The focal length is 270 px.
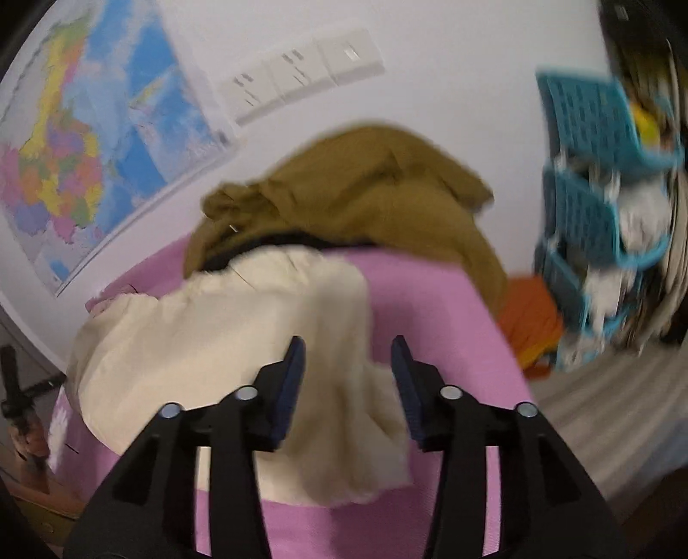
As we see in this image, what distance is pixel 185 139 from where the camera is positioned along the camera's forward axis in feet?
1.120

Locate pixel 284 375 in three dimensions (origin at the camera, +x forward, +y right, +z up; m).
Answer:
(0.090, -0.022, -0.033)

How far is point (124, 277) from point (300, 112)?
0.585 meters

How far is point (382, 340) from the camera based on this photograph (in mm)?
208

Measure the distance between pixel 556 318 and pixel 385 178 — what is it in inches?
21.16

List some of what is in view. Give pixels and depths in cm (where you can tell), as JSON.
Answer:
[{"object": "map", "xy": [86, 129]}, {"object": "olive garment", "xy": [365, 192], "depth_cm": 26.1}]

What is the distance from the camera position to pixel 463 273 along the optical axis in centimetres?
21.8

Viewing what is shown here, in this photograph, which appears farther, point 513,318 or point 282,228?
point 513,318

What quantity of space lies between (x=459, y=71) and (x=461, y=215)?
25.9cm

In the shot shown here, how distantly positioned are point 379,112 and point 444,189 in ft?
0.553

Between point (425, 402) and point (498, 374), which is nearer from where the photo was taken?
point (425, 402)

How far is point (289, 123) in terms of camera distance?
346 mm

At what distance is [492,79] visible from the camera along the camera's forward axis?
0.278 m

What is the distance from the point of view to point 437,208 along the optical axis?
0.241m

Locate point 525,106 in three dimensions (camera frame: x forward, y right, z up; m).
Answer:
(0.306, 0.314, 0.308)

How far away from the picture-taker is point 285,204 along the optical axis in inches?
12.50

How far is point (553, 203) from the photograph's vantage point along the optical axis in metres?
0.435

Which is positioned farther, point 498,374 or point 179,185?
point 179,185
